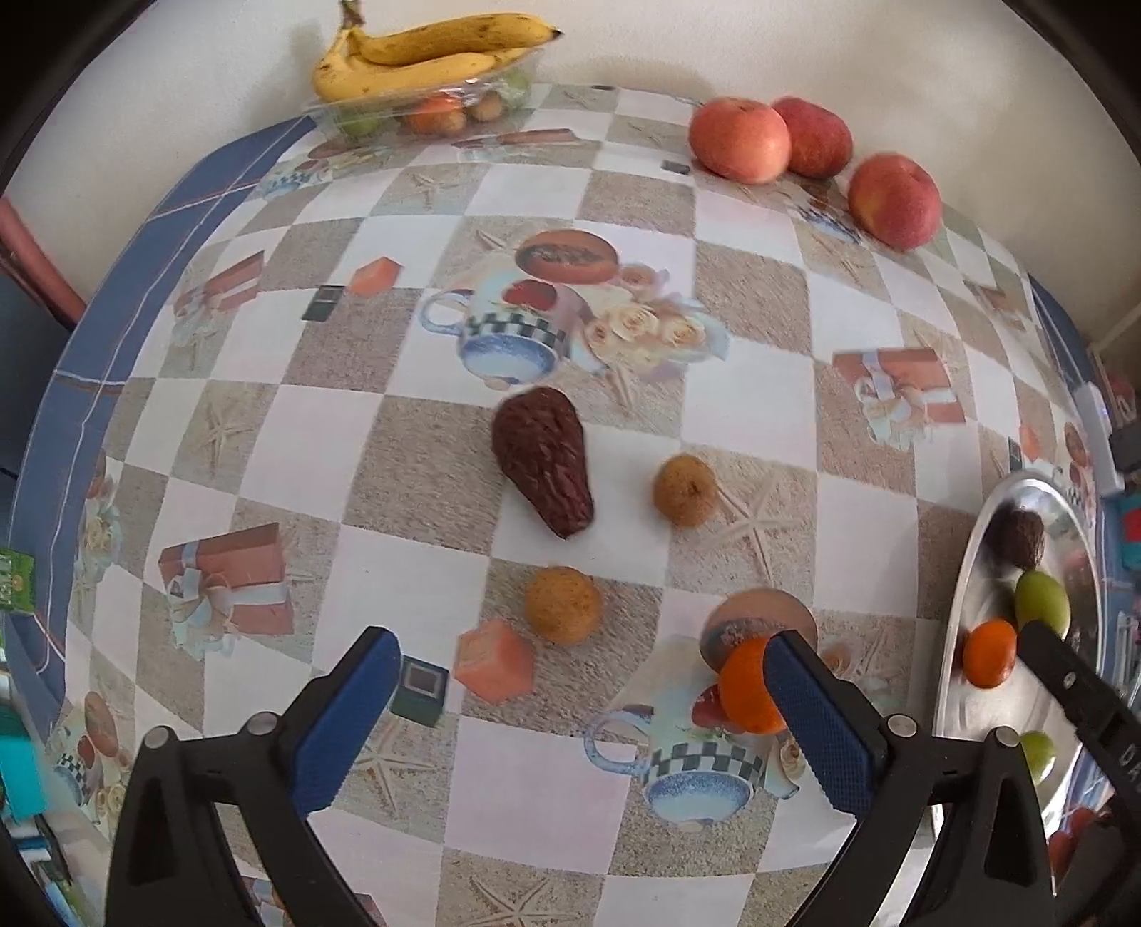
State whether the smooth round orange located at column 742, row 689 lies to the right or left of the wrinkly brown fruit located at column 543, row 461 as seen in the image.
Right

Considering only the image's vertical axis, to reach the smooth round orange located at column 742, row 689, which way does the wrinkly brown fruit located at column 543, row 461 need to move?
Down

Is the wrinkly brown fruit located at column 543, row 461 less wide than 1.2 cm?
Nope

